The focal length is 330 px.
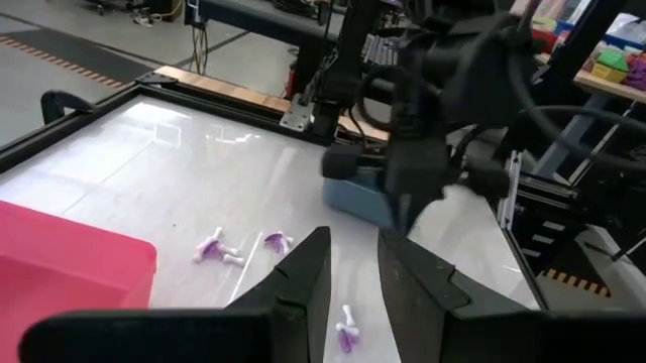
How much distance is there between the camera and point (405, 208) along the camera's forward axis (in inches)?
13.69

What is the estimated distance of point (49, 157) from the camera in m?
0.436

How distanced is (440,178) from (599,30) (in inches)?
17.82

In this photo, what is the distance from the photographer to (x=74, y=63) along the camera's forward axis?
8.117 ft

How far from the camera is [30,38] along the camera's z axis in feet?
8.563

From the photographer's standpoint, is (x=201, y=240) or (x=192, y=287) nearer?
(x=192, y=287)

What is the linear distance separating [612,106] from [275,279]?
261.0 centimetres

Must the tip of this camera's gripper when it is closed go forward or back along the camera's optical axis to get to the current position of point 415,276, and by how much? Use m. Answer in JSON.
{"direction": "back", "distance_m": 0.036}

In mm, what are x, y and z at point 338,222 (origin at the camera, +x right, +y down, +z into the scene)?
(19, 55, 482)

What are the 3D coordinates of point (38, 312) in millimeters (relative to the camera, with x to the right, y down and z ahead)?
(-250, 111, 282)

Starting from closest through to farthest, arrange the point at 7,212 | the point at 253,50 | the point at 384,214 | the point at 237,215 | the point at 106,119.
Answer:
the point at 7,212 < the point at 237,215 < the point at 384,214 < the point at 106,119 < the point at 253,50

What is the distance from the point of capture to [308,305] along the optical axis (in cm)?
6.0

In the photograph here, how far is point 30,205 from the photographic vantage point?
0.369m

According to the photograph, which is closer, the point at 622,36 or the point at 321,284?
the point at 321,284

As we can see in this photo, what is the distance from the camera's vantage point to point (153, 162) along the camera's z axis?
0.482 metres

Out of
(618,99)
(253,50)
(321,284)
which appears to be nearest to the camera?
(321,284)

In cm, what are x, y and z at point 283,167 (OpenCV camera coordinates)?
(-7.3, -2.8, 55.9)

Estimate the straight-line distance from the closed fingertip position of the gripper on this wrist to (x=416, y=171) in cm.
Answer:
18.7

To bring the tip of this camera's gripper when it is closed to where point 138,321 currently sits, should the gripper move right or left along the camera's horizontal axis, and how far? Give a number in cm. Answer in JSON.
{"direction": "left", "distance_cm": 3.0}

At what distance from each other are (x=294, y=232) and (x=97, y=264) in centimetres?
22.1

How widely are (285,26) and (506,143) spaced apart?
623 millimetres

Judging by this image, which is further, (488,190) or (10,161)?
(10,161)

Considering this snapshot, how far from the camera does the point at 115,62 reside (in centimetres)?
266.8

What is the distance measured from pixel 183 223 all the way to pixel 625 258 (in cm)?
293.1

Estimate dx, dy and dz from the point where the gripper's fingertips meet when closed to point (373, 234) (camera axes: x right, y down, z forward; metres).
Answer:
(0.060, 0.054, 0.371)

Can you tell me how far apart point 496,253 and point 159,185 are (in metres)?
0.519

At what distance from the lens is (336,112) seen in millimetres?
638
